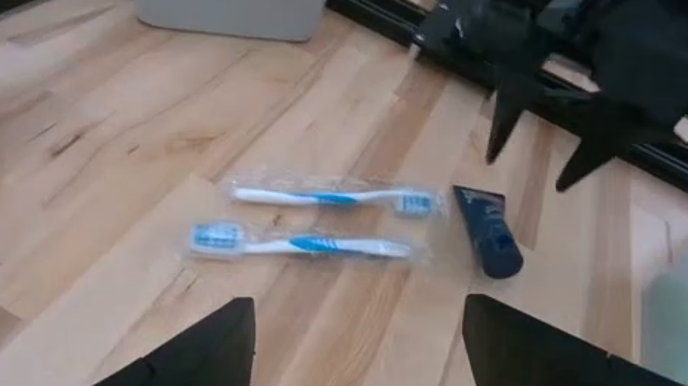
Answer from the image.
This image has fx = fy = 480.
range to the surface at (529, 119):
555 mm
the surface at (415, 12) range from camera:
605 mm
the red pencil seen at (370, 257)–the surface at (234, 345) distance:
red pencil not visible
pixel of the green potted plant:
not in view
